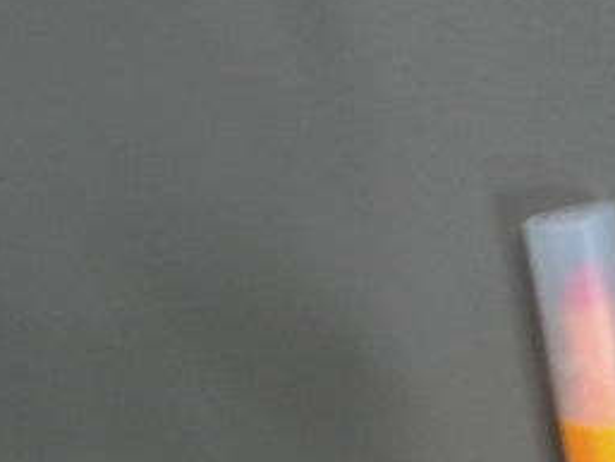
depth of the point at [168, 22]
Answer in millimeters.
About 204 mm.
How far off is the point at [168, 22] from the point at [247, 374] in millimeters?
About 67 mm.
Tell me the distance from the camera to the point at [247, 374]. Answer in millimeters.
About 211 mm.
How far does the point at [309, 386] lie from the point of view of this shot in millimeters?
About 210 mm.
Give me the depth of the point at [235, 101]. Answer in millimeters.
About 205 mm.
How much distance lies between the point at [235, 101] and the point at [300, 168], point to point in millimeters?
About 17 mm.
